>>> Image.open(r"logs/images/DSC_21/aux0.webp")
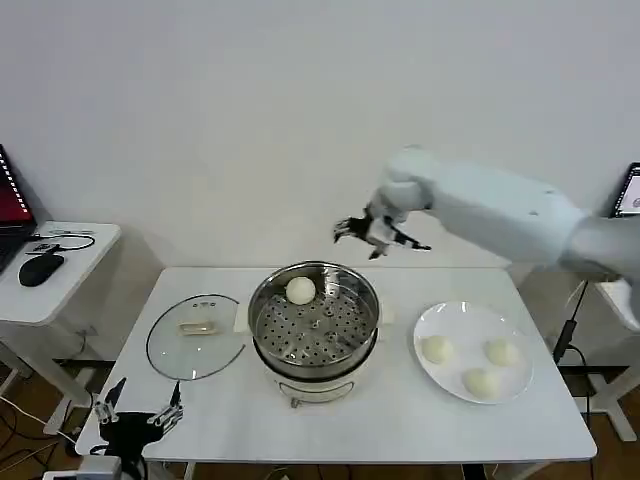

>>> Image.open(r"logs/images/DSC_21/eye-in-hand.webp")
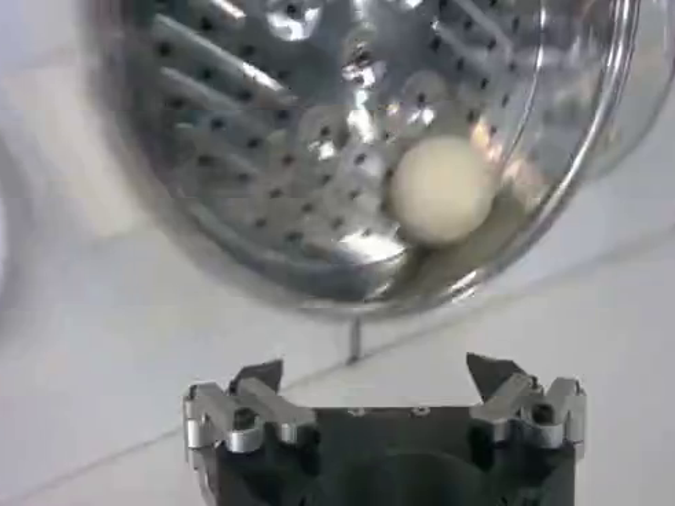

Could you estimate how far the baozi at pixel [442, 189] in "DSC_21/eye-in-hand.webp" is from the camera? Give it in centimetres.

29.4

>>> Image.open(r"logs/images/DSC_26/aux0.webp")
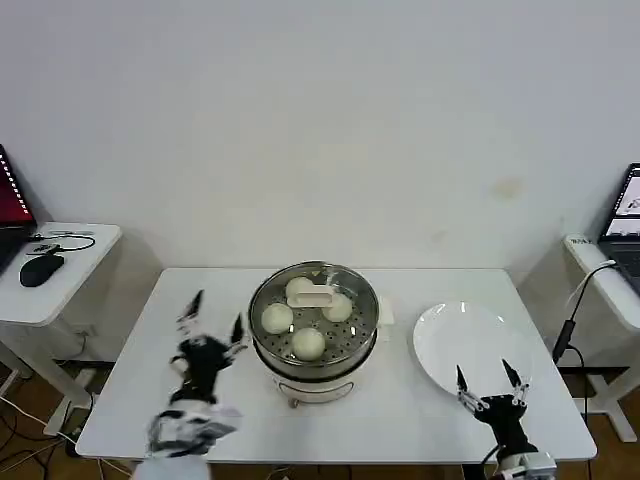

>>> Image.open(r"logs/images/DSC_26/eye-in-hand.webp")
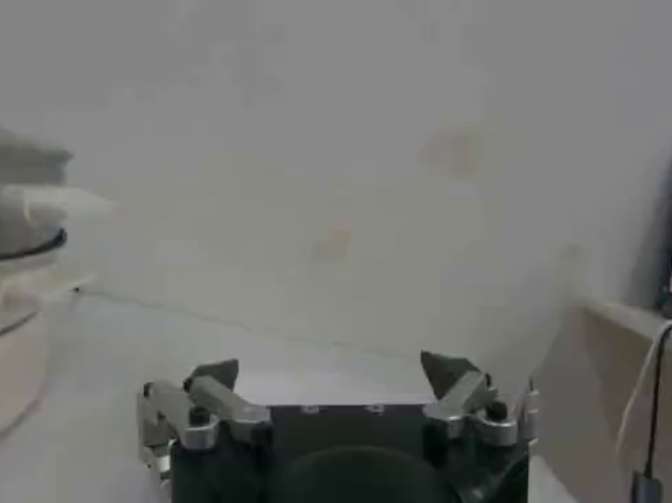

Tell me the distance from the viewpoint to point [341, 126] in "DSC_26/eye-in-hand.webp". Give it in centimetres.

63.6

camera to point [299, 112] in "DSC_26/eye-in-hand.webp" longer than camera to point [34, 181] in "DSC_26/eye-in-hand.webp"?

Yes.

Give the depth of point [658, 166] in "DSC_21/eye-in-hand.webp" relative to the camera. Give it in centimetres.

61.9

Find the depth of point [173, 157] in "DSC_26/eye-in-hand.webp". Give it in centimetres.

63.1

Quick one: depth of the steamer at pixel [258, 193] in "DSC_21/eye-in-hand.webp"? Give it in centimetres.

29.4

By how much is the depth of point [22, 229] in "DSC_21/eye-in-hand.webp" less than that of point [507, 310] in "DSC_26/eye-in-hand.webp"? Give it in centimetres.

30.9

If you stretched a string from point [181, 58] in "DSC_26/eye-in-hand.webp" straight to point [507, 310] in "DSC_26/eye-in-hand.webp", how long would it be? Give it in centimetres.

60.2

